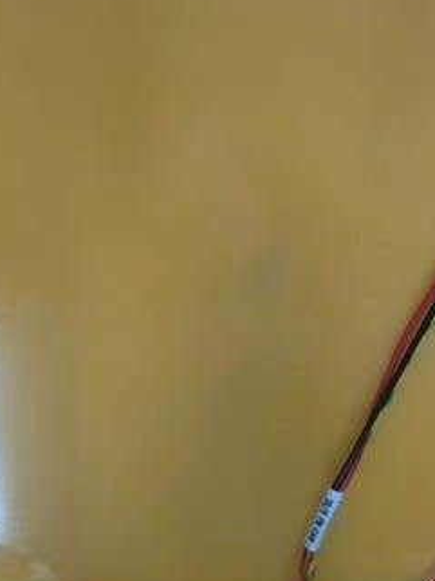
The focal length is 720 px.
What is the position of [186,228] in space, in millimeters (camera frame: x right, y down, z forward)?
(-7, -14, 166)

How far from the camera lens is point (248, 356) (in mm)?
183

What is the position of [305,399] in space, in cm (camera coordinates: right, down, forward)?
(2.4, 3.0, 19.2)

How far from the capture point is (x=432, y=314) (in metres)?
0.18

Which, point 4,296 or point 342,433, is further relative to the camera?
point 342,433

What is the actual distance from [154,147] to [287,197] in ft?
0.11

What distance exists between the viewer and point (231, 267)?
172 millimetres

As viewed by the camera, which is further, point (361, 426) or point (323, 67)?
point (361, 426)

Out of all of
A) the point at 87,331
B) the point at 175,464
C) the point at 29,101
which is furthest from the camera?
the point at 175,464

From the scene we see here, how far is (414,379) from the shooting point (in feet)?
0.64

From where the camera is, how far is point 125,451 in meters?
0.19

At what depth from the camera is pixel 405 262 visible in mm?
179

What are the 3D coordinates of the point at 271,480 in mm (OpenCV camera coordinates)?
(15, 55, 202)

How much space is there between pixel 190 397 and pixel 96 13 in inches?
3.72

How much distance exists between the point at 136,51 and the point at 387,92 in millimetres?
55

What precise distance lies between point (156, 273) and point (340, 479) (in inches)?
3.30

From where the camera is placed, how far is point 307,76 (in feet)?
0.51

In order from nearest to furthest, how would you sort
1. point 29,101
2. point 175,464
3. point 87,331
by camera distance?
point 29,101
point 87,331
point 175,464

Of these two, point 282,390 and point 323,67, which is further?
point 282,390

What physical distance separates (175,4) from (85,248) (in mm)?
55

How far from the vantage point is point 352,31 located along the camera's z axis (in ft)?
0.51

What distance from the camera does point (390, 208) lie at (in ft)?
0.57

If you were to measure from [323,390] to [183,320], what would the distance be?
0.04m
